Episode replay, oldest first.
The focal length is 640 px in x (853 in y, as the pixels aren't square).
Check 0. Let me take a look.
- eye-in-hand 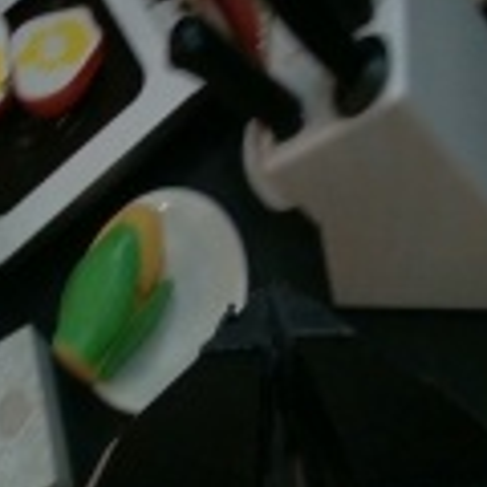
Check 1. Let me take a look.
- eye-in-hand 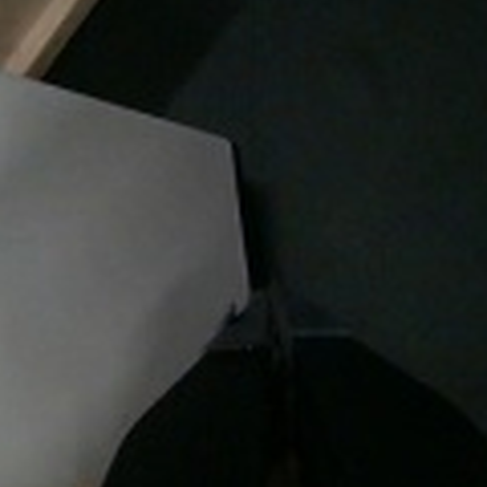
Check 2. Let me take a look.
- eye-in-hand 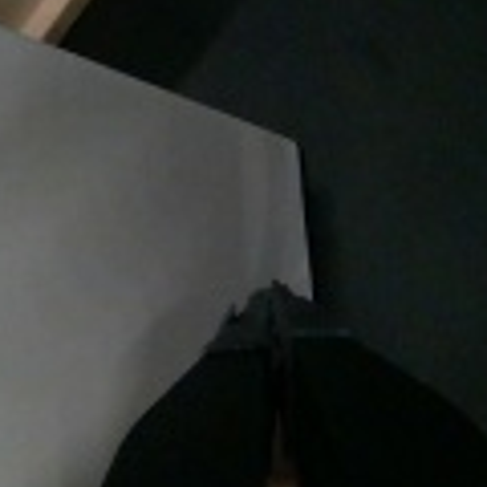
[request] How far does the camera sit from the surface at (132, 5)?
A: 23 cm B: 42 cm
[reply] A
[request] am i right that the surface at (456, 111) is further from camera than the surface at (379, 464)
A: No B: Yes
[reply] B
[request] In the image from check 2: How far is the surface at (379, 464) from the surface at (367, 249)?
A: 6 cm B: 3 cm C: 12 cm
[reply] C
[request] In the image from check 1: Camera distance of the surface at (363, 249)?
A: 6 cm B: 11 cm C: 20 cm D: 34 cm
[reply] C
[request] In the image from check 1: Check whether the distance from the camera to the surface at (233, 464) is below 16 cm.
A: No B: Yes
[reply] B
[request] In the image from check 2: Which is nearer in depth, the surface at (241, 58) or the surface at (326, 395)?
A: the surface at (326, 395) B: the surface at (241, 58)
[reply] A
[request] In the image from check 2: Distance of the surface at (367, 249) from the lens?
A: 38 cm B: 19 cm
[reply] B
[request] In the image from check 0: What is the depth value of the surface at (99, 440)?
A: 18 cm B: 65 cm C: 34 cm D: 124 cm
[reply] C
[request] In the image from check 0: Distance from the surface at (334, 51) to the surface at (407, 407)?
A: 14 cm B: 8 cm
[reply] A
